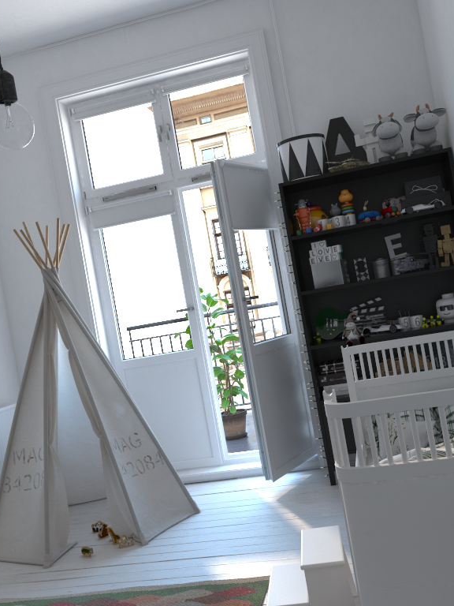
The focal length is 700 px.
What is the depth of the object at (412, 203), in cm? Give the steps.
Edges: (382, 209), (445, 197)
True size ≈ 36.5 cm
Size in pixels = √((445 − 382)² + (209 − 197)²) = 64 px
Depth = focal length × true size / size in pixels = 700 × 36.5 / 64 = 399.2 cm
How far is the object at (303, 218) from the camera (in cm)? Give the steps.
Edges: (303, 199), (303, 233)
True size ≈ 18.8 cm
Size in pixels = 233 − 199 = 34 px
Depth = focal length × true size / size in pixels = 700 × 18.8 / 34 = 387.1 cm
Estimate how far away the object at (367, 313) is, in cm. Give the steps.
Edges: (364, 302), (376, 332)
True size ≈ 18.6 cm
Size in pixels = √((376 − 364)² + (332 − 302)²) = 32 px
Depth = focal length × true size / size in pixels = 700 × 18.6 / 32 = 406.9 cm
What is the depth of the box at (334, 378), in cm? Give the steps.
Edges: (319, 381), (346, 377)
True size ≈ 15.3 cm
Size in pixels = √((346 − 319)² + (381 − 377)²) = 27 px
Depth = focal length × true size / size in pixels = 700 × 15.3 / 27 = 396.7 cm
